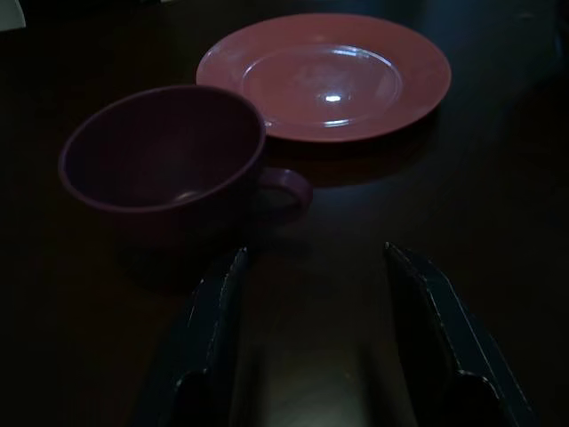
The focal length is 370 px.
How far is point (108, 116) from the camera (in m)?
0.196
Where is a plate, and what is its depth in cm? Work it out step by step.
Pixel: (329, 77)
Edges: (196, 77), (450, 77)
Apparent span = 450 − 196 = 254 px
True span ≈ 21.3 cm
Distance = focal length × true span ÷ apparent span = 370 × 21.3 ÷ 254 = 31.0 cm
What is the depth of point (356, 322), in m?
0.180
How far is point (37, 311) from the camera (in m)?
0.190
